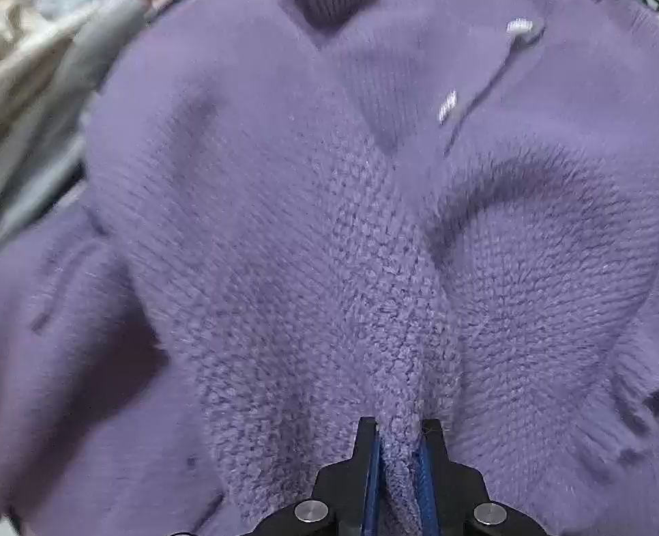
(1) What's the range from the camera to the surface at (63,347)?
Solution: 16.0 centimetres
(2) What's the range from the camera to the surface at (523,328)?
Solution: 14.1 centimetres
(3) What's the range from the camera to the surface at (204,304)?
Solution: 13.3 centimetres
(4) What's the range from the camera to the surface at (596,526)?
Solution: 10.6 centimetres
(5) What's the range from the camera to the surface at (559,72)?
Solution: 18.8 centimetres
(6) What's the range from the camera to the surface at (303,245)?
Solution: 14.4 centimetres
